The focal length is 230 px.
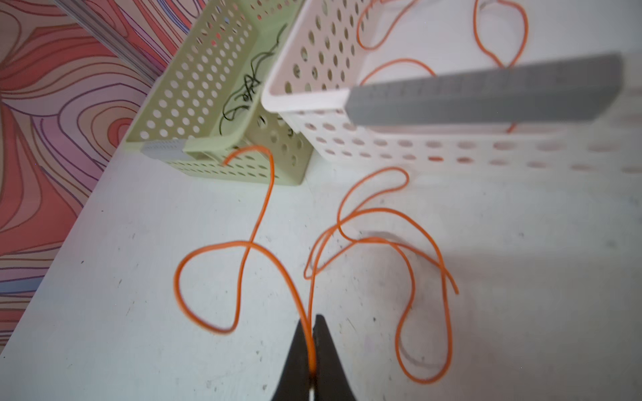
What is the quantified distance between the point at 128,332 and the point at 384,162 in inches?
12.55

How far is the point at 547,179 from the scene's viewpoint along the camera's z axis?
0.117m

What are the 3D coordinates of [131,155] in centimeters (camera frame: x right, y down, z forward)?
(-38.2, -9.0, 48.6)

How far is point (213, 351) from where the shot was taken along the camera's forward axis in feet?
0.613

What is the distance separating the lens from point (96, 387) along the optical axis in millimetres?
244

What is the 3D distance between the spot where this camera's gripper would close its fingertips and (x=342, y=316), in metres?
0.062

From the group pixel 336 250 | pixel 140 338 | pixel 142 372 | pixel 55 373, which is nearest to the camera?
pixel 336 250

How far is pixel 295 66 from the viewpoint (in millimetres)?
158

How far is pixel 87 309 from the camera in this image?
31.9cm

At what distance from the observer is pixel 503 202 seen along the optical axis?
128 mm

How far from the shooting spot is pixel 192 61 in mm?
307

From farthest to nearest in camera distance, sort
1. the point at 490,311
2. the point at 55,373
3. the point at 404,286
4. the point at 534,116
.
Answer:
the point at 55,373, the point at 404,286, the point at 490,311, the point at 534,116

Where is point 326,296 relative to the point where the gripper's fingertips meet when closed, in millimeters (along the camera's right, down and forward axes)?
(14, 13, 63)

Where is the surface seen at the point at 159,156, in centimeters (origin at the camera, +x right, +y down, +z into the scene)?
(-13.8, -3.7, 21.0)

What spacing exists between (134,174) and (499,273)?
0.540 metres

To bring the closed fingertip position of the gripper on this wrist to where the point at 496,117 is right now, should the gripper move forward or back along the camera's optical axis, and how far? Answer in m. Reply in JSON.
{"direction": "back", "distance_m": 0.017}

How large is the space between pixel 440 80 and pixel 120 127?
79.0cm

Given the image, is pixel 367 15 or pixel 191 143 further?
pixel 367 15

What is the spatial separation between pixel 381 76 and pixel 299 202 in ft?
0.440

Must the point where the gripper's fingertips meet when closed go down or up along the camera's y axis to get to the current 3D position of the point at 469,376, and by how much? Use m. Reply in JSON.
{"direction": "down", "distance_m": 0.030}

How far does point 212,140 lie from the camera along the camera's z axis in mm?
154

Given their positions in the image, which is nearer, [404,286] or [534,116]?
[534,116]

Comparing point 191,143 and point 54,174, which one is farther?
point 54,174

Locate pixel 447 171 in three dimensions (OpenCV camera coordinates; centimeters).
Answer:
(8.9, -1.6, 14.2)

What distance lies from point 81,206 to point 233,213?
573mm

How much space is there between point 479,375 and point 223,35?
43.9 cm

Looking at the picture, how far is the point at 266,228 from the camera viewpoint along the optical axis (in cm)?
21.0
